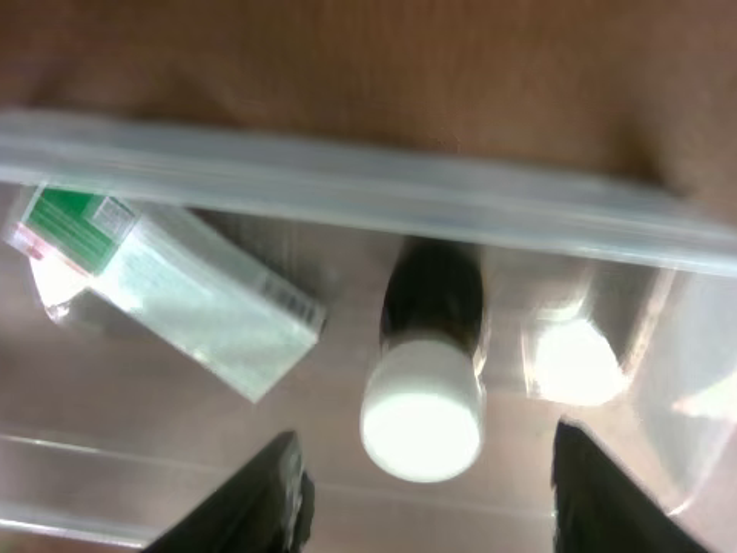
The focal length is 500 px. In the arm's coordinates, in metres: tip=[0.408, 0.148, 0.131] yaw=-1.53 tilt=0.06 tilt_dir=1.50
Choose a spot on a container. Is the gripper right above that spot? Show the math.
Container: pixel (86, 432)
Spot straight below the gripper: (414, 378)
Error right in the picture ≈ -0.198 m
Error up in the picture ≈ -0.133 m
Picture right, in the arm's axes = (cos(yaw), sin(yaw)) = (cos(-1.53), sin(-1.53)) = (0.041, -0.999)
Picture up, in the arm's axes = (-sin(yaw), cos(yaw)) = (0.999, 0.041)
Move = error right · picture right + error up · picture up = -0.198 · (0.041, -0.999) + (-0.133) · (0.999, 0.041) = (-0.141, 0.192) m
Goal = tip + move = (0.408, 0.148) + (-0.141, 0.192) = (0.267, 0.340) m
Distance to move = √((-0.141)² + 0.192²) = 0.238 m
Lined up (within 0.02 m)? 0.238 ≥ 0.02, so no
